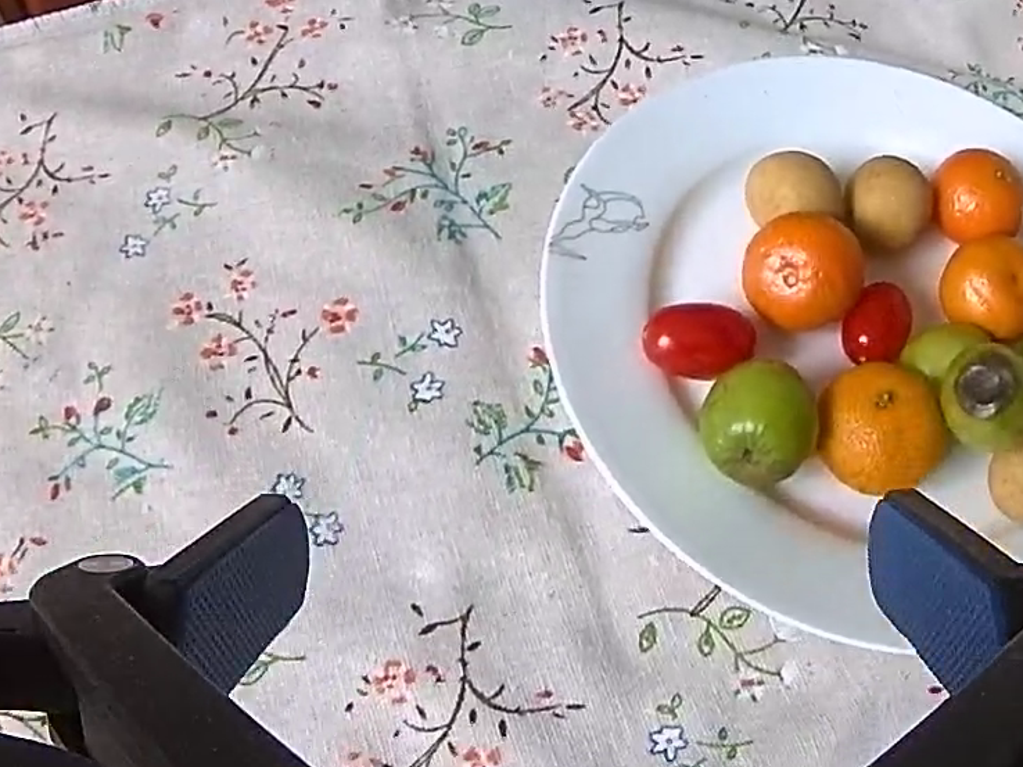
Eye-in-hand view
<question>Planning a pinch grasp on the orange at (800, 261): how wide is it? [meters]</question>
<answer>It measures about 0.034 meters.</answer>
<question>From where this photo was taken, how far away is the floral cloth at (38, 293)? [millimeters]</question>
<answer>The floral cloth at (38, 293) sits about 281 millimeters away.</answer>
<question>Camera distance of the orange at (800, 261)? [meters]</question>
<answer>Close to 0.275 meters.</answer>
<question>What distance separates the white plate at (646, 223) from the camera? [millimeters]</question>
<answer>Close to 301 millimeters.</answer>
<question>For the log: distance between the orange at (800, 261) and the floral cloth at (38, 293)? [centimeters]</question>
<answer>Roughly 22.4 centimeters in a straight line.</answer>
